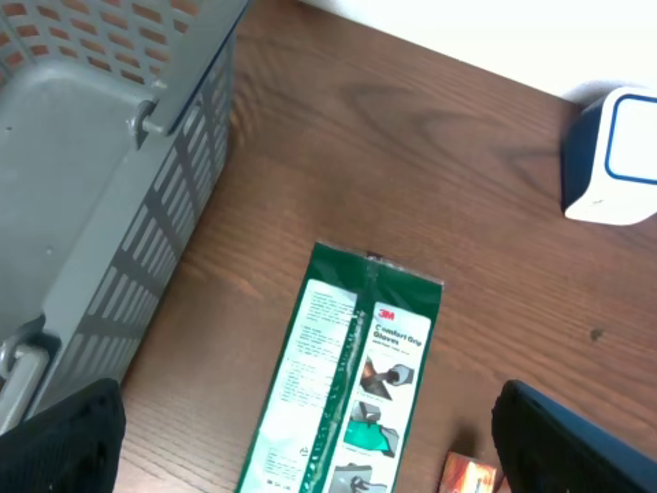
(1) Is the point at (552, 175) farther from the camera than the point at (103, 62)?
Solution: Yes
